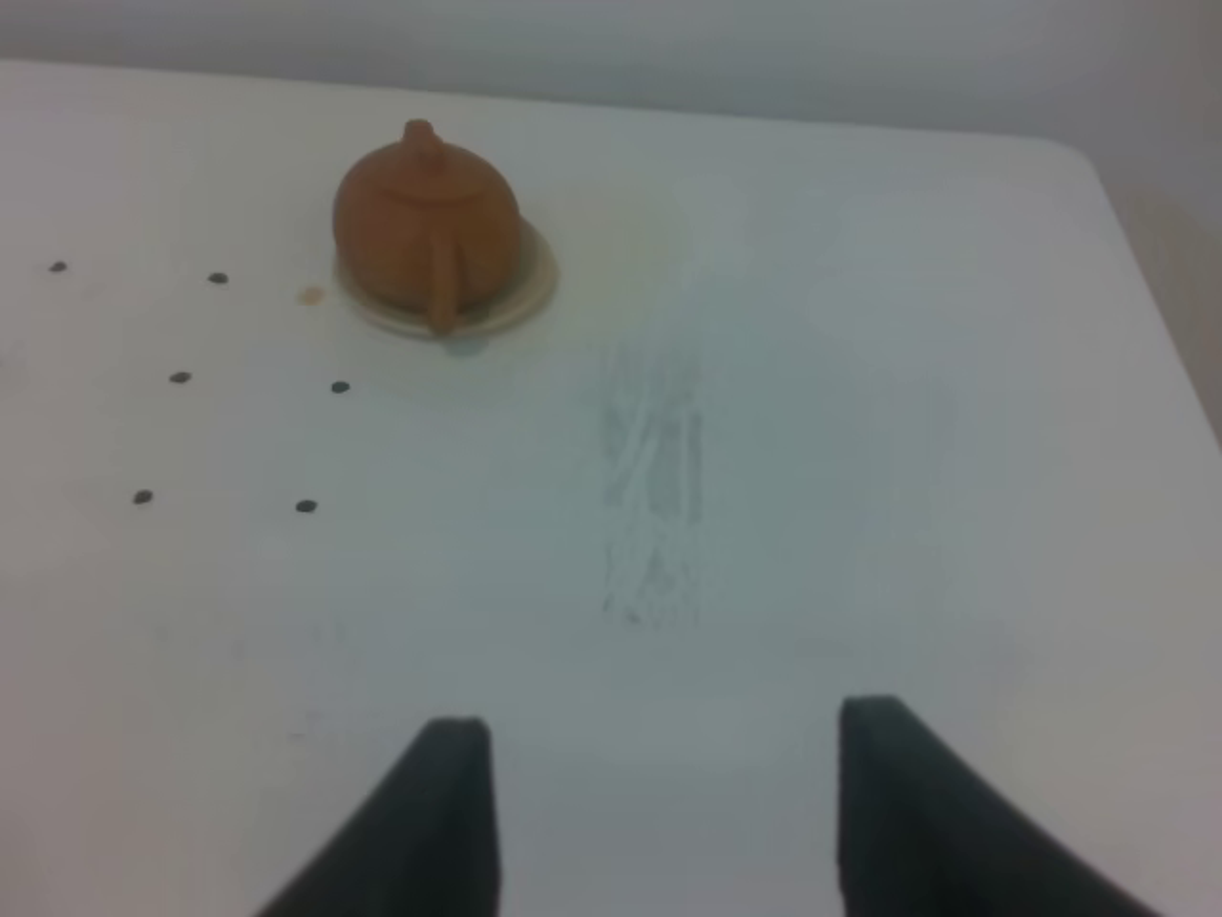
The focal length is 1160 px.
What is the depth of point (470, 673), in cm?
41.4
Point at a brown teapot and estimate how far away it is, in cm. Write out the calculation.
Location: (426, 220)
Edge pixels: (346, 174), (509, 282)
Apparent size = √((509 − 346)² + (282 − 174)²) = 196 px
Real size ≈ 9.0 cm
Depth = focal length × real size / apparent size = 1160 × 9.0 / 196 = 53.3 cm
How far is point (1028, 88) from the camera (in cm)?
76.4
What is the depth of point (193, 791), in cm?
37.5
